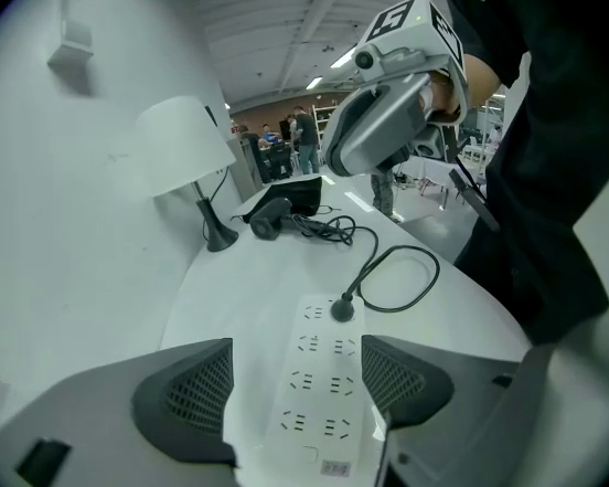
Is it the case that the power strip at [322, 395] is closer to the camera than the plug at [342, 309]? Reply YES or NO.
YES
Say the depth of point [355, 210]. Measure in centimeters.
About 46.3cm from the camera.
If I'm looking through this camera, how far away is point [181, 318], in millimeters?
About 259mm from the camera.
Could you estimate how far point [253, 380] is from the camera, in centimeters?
16.9cm.
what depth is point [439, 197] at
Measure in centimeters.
Around 210.9cm.
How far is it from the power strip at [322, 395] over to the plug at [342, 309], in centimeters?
Around 9.8cm, point to point.
